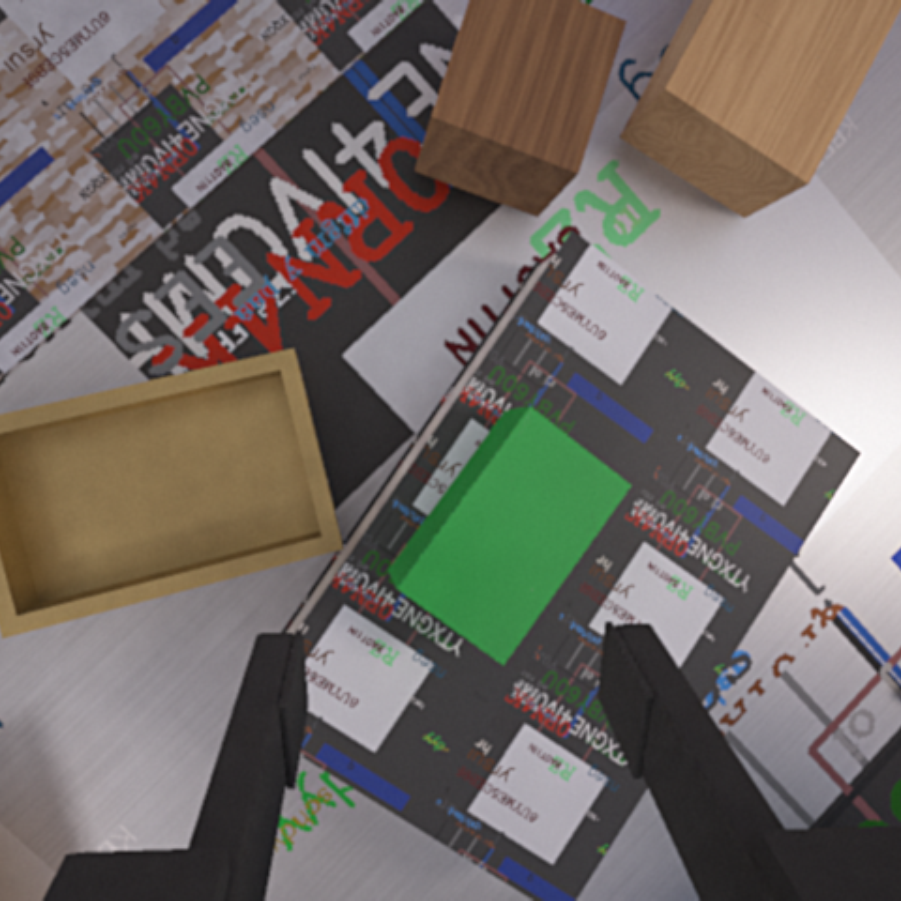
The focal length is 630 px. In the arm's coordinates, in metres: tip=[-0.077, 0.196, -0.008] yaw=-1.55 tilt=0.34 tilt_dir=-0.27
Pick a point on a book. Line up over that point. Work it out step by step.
Book: pixel (657, 560)
Spot straight below the gripper: (415, 595)
Offset right in the picture ≈ 0.079 m
Offset up in the picture ≈ 0.001 m
Picture right, in the arm's axes = (cos(yaw), sin(yaw)) = (cos(-1.55), sin(-1.55)) = (0.021, -1.000)
Picture up, in the arm's axes = (-sin(yaw), cos(yaw)) = (1.000, 0.021)
Move = offset right × picture right + offset up × picture up = 0.079 × (0.021, -1.000) + 0.001 × (1.000, 0.021) = (0.003, -0.079) m
Goal = tip + move = (-0.077, 0.196) + (0.003, -0.079) = (-0.074, 0.117) m
Length of the move = √(0.003² + (-0.079)²) = 0.079 m
Lined up to begin with (within 0.02 m)? 0.079 ≥ 0.02, so no
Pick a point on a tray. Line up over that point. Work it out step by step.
Tray: pixel (143, 490)
Spot straight below the gripper: (415, 595)
Offset right in the picture ≈ -0.082 m
Offset up in the picture ≈ 0.026 m
Picture right, in the arm's axes = (cos(yaw), sin(yaw)) = (cos(-1.55), sin(-1.55)) = (0.021, -1.000)
Picture up, in the arm's axes = (-sin(yaw), cos(yaw)) = (1.000, 0.021)
Move = offset right × picture right + offset up × picture up = -0.082 × (0.021, -1.000) + 0.026 × (1.000, 0.021) = (0.024, 0.083) m
Goal = tip + move = (-0.077, 0.196) + (0.024, 0.083) = (-0.053, 0.279) m
Length of the move = √(0.024² + 0.083²) = 0.086 m
Lined up to begin with (within 0.02 m)? 0.086 ≥ 0.02, so no
